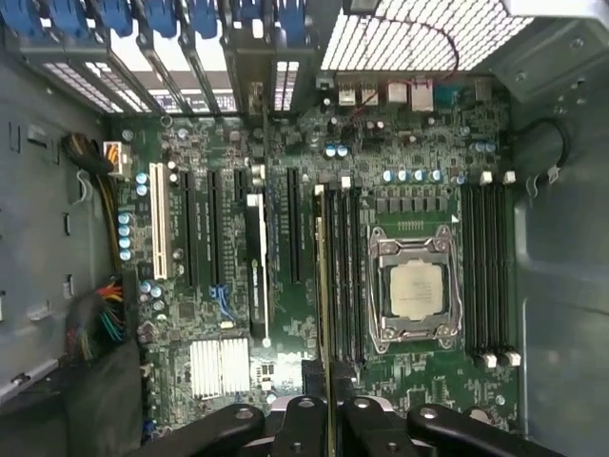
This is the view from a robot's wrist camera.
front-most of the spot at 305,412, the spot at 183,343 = spot at 305,412
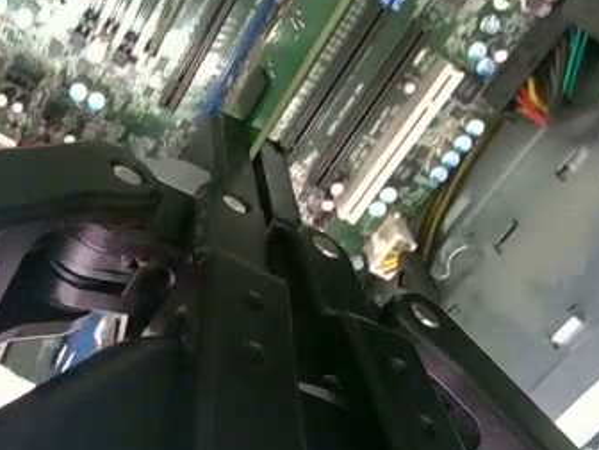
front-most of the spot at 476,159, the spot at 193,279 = spot at 193,279
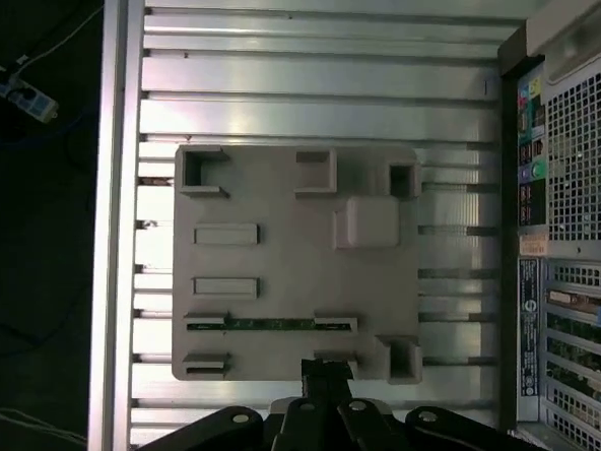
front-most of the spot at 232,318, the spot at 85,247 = spot at 232,318
